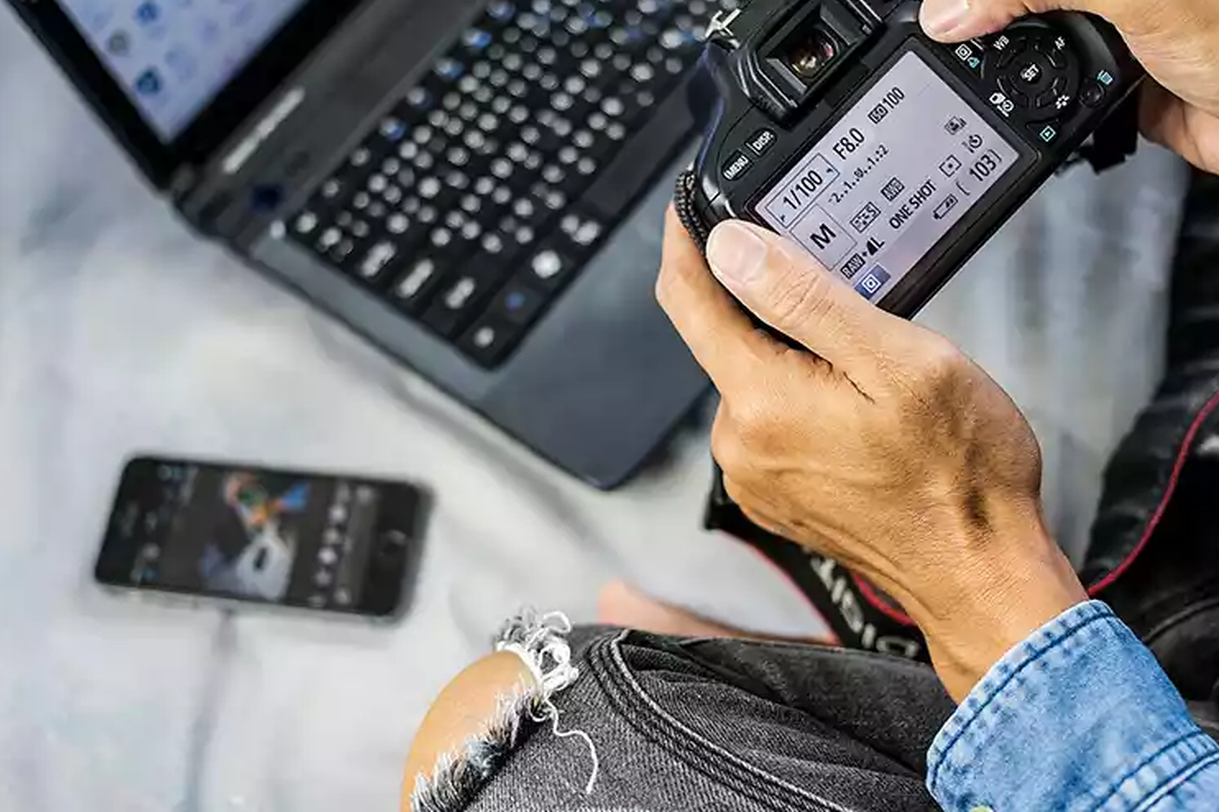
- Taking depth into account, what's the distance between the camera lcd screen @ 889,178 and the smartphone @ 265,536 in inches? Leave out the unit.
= 10
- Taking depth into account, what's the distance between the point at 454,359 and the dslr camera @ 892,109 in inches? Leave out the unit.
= 8
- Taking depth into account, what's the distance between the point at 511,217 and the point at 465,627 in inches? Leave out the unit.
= 6
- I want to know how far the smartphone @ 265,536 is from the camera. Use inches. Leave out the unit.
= 28
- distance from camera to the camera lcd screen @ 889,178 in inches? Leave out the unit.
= 23
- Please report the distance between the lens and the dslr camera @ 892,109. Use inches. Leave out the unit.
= 23
